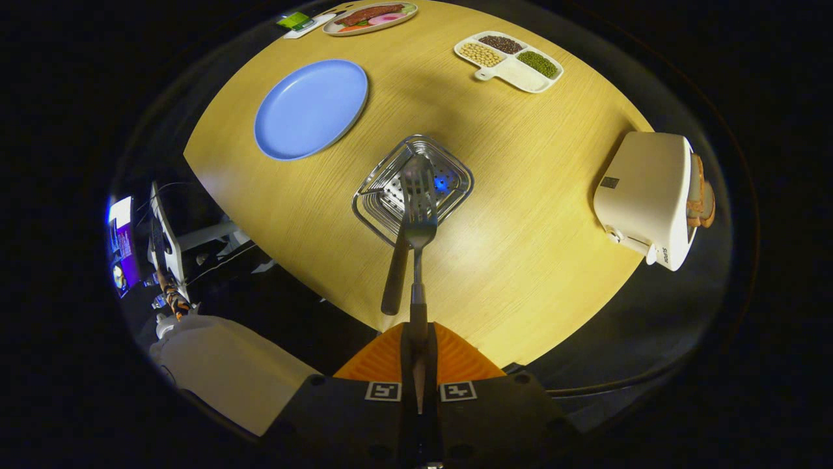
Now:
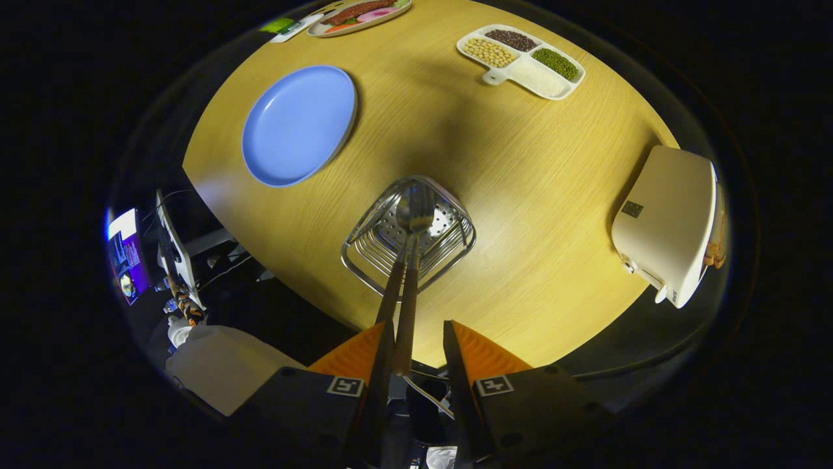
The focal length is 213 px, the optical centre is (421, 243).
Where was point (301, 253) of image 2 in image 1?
[301, 228]
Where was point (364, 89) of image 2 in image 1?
[374, 81]
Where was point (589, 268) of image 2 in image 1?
[577, 241]
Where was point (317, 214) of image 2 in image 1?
[321, 188]
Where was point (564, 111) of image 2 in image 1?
[544, 102]
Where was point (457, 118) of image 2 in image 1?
[452, 107]
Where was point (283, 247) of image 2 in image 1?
[282, 224]
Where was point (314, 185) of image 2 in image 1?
[321, 162]
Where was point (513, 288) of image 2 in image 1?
[507, 259]
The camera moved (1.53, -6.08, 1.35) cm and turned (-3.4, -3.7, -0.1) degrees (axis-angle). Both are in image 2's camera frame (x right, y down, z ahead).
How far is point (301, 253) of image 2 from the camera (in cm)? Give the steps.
Same point in image 1: (301, 228)
Lens distortion: too large to triangulate
Estimated depth ≈ 28.8 cm
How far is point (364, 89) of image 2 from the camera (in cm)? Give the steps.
Same point in image 1: (374, 81)
Lens distortion: too large to triangulate
Estimated depth ≈ 19.0 cm
